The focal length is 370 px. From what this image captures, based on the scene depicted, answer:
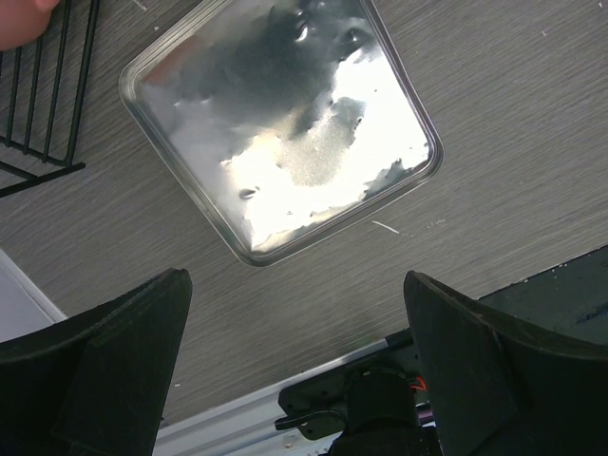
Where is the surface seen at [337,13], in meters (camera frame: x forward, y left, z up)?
(0.250, -0.022, 0.146)

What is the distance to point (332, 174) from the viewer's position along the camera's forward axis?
293mm

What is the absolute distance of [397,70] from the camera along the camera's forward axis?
261mm

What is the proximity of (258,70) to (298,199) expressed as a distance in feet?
0.331

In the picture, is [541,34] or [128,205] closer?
[541,34]

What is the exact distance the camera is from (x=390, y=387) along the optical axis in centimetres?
32.7

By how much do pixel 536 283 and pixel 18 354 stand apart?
35.3cm

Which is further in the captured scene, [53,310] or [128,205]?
[53,310]

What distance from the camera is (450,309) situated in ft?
0.340

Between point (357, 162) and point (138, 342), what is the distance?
222mm

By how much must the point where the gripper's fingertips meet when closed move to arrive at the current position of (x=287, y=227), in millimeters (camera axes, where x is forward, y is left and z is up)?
(164, 11, 20)

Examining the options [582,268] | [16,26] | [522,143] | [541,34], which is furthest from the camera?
[582,268]

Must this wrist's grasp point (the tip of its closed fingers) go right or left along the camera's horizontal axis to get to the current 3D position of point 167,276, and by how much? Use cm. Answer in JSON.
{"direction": "left", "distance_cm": 4.4}

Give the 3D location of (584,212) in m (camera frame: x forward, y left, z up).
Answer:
(0.290, -0.220, 0.014)

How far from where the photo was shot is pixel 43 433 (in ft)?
0.218

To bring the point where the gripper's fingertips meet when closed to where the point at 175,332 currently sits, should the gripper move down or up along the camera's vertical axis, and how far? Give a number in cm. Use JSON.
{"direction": "down", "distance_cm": 1.8}

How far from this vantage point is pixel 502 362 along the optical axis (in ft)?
0.256

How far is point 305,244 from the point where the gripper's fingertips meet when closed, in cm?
16.9

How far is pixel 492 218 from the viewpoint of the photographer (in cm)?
29.7

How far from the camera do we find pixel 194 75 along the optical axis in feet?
0.892

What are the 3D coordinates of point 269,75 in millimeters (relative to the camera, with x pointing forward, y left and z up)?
(268, 26, 111)

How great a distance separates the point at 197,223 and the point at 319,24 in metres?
0.182

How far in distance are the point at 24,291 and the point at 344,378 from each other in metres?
0.328

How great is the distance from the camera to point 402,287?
32.8cm

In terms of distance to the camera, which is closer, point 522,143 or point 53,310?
point 522,143

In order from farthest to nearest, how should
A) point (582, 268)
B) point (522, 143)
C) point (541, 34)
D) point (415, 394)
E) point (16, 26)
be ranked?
point (415, 394)
point (582, 268)
point (522, 143)
point (541, 34)
point (16, 26)

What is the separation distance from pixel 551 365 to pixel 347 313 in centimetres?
28.5
